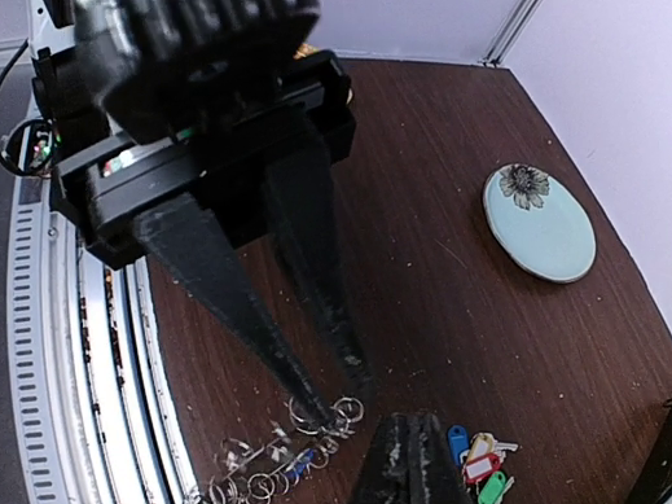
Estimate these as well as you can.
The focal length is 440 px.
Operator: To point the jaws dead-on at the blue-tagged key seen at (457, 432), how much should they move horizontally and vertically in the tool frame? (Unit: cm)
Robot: right by 5.6 cm; down by 29.8 cm
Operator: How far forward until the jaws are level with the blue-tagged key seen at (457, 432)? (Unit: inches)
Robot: 8.5 in
